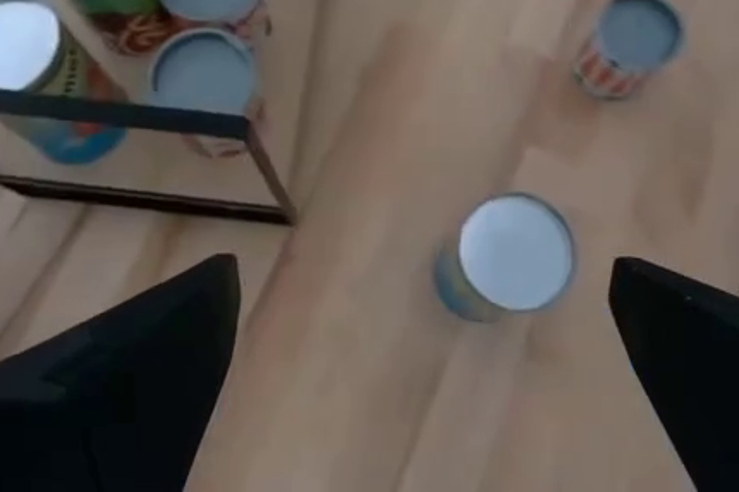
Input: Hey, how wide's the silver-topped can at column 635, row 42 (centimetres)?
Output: About 5.4 centimetres, judging by the image.
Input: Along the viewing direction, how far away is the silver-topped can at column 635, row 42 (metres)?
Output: 0.404 metres, roughly.
